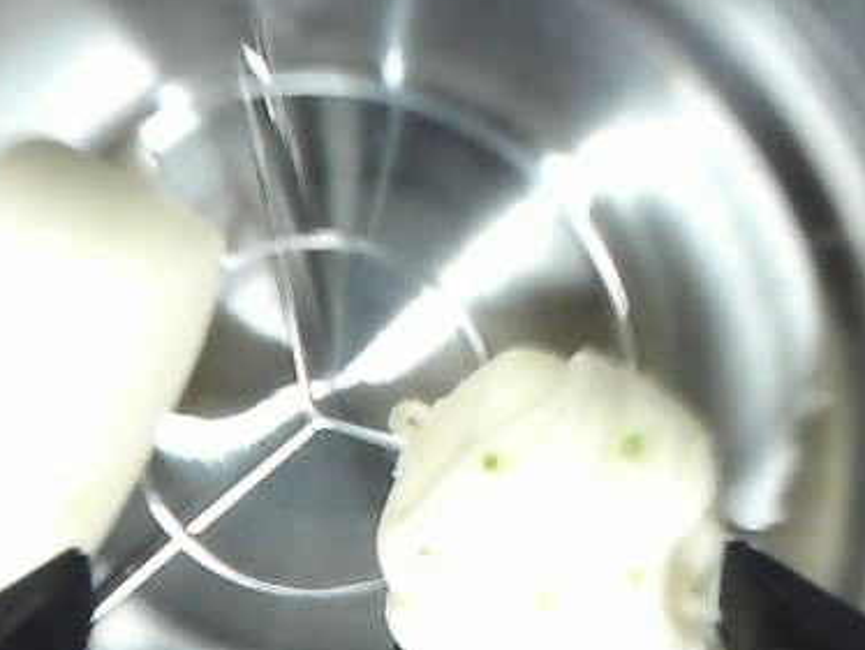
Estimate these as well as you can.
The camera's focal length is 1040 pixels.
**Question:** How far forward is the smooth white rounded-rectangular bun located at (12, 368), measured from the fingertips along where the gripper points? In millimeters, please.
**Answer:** Approximately 11 millimeters.

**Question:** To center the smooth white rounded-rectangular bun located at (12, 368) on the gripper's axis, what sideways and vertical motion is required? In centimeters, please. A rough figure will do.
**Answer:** 5 centimeters to the left; 2 centimeters up.

